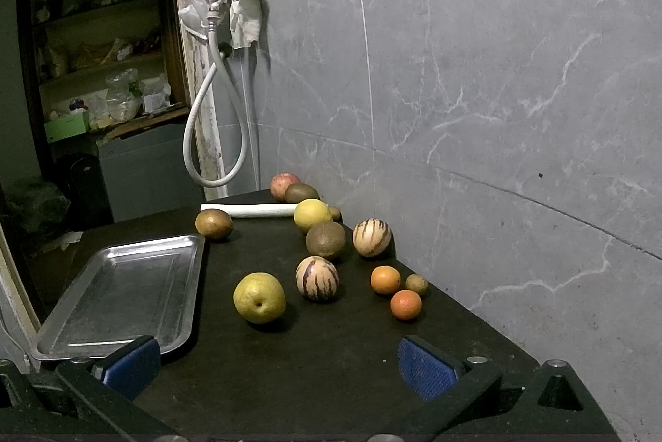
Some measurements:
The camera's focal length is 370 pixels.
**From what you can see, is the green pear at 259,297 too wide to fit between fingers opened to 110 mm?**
No.

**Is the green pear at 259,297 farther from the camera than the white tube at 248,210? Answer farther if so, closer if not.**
closer

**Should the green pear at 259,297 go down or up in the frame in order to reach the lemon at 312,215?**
up

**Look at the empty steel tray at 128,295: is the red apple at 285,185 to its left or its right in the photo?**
right

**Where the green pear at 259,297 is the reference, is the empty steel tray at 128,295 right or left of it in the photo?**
left

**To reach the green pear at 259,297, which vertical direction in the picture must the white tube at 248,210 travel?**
down

